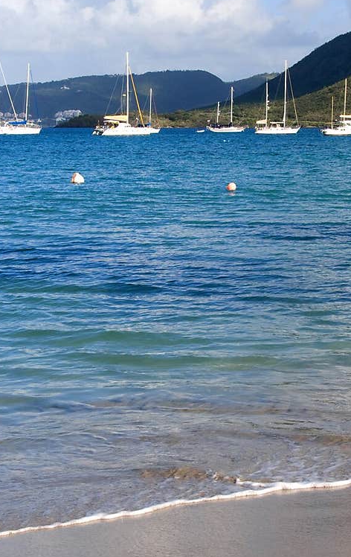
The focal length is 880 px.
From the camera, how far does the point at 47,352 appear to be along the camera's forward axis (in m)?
11.0

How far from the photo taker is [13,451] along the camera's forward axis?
7421mm

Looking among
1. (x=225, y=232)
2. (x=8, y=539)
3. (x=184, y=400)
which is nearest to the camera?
(x=8, y=539)

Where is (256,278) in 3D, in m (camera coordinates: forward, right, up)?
(16.38, 1.50, 0.01)

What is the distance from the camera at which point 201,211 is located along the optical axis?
30.8 m

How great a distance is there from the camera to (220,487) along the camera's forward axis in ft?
21.0

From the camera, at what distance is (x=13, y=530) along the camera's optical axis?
5.82 metres

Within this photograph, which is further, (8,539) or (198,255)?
(198,255)

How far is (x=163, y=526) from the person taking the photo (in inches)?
227

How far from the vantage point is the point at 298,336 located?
37.5 ft

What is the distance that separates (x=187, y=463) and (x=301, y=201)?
1088 inches

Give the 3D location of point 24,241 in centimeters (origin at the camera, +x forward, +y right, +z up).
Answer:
(2318, -387, 94)

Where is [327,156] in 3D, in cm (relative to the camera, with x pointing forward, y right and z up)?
(7279, 1258, 1006)

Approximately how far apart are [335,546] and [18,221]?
79.0ft

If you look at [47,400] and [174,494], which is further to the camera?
[47,400]

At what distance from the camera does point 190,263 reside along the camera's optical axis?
1877 cm

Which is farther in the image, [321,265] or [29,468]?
[321,265]

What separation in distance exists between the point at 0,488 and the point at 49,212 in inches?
1008

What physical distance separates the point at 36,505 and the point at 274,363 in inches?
176

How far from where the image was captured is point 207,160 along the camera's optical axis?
71622 mm

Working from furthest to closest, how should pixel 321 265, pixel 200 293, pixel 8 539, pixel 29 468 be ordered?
pixel 321 265 > pixel 200 293 > pixel 29 468 > pixel 8 539

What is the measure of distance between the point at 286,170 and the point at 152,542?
50.6 meters

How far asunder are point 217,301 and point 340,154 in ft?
212
